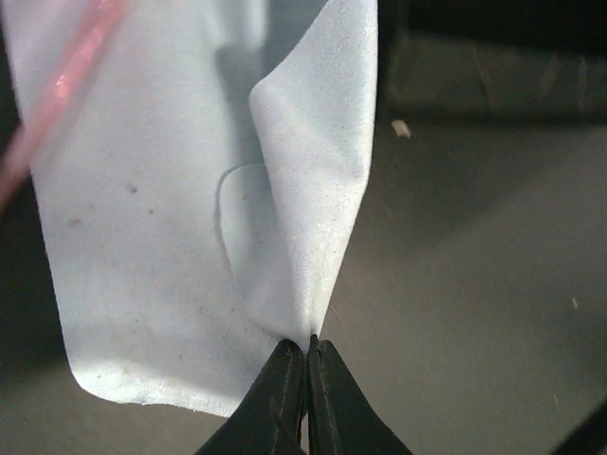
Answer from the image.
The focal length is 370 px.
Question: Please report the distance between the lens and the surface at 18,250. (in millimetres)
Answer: approximately 92 millimetres

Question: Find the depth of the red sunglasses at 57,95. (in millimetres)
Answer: approximately 88 millimetres

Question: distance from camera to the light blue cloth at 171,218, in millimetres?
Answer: approximately 102 millimetres

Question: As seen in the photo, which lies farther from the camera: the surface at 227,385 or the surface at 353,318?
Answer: the surface at 353,318

